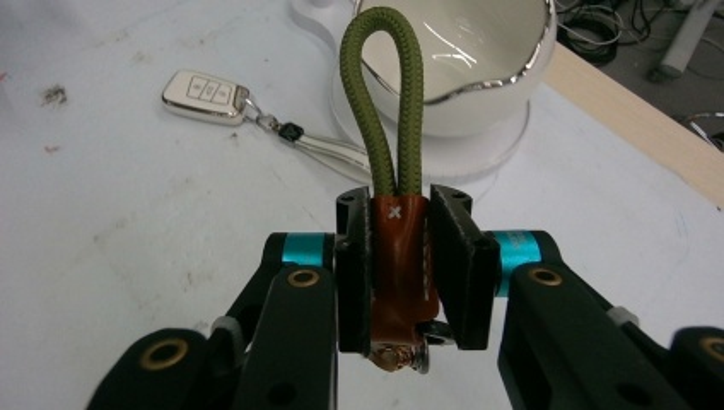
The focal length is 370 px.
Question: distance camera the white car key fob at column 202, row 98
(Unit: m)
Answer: 0.289

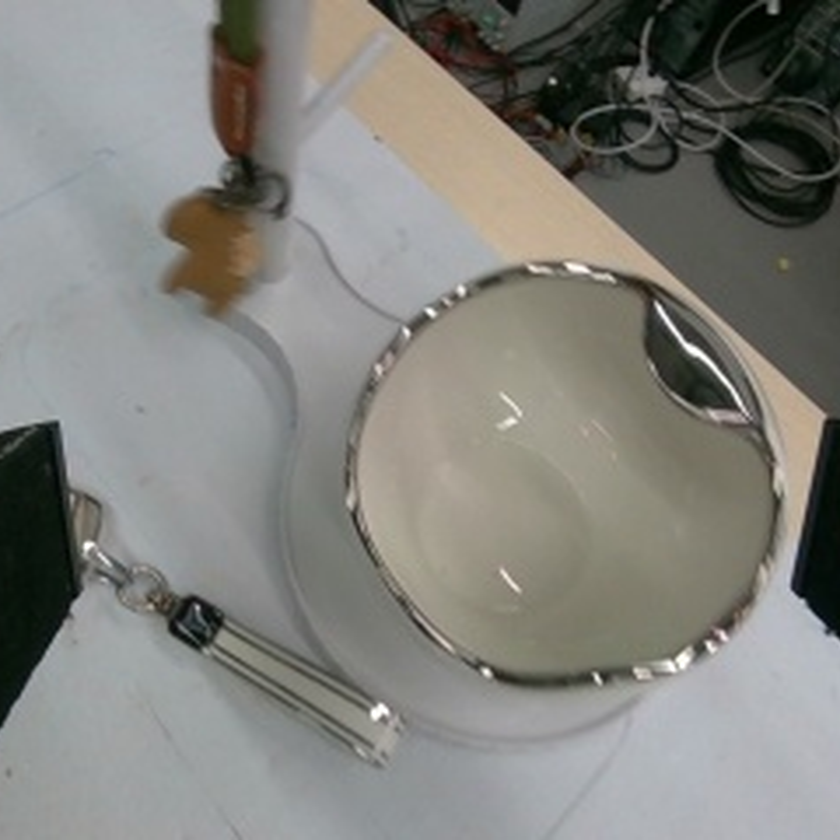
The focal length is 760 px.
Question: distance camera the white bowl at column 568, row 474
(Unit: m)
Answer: 0.286

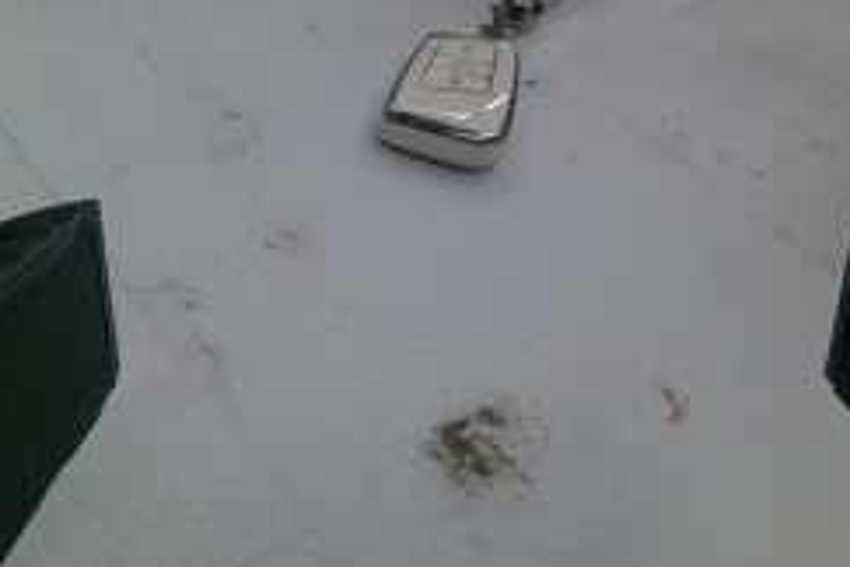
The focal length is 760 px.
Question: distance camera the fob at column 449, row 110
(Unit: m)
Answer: 0.235

